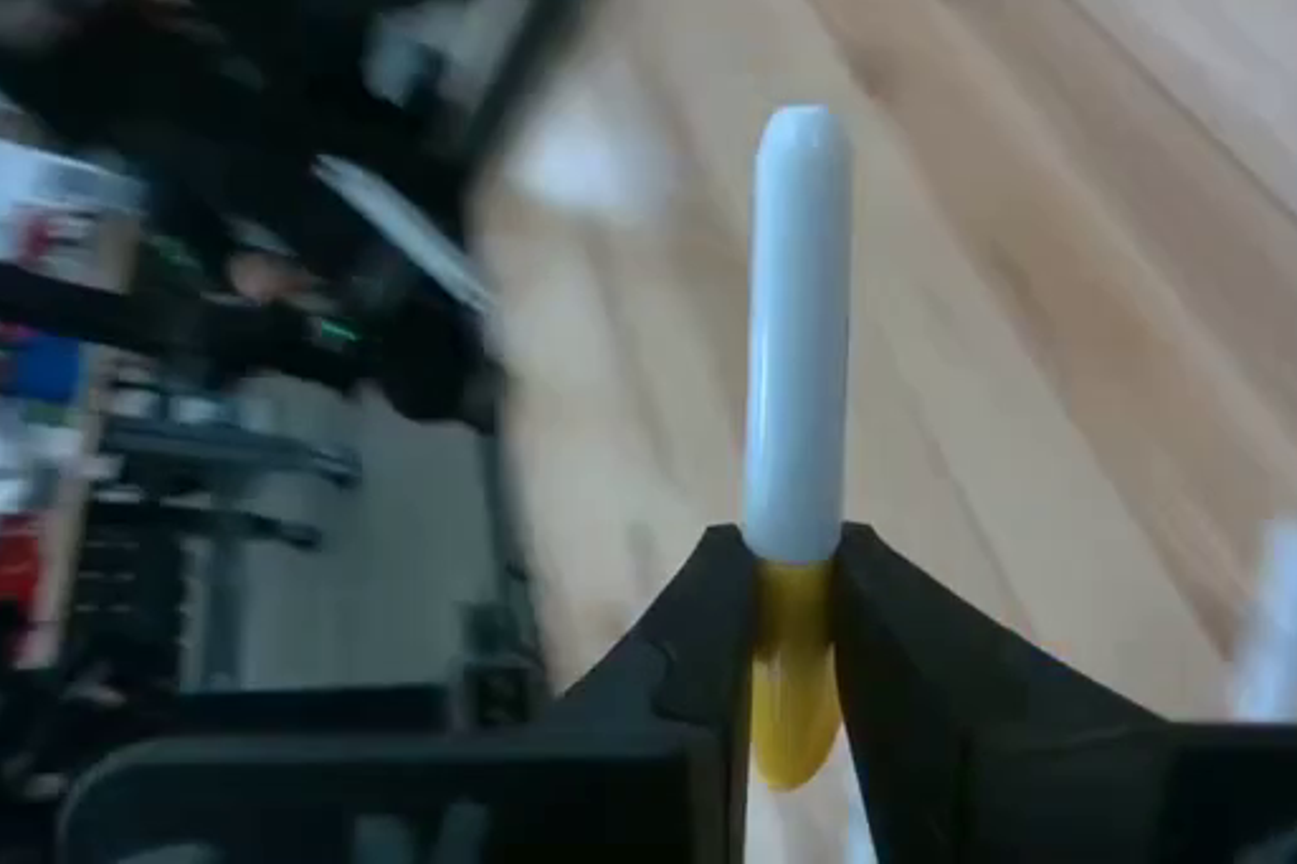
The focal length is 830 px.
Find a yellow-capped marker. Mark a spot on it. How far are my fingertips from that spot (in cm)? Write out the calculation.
Where the fingertips would meet: at (787, 552), depth ≈ 10.9 cm
Yellow-capped marker: at (804, 163), depth ≈ 8.9 cm
Ahead = object depth − fingertip depth = 8.9 − 10.9 = -2.0 cm
Right of the fingertips ≈ 0.0 cm
Down from the fingertips ≈ -4.6 cm
Distance = √(ahead² + right² + down²) = √((-2.0)² + 0.0² + (-4.6)²) = 5.0 cm
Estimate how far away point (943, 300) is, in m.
0.292
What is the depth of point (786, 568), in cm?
9.5
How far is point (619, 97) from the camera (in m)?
0.507
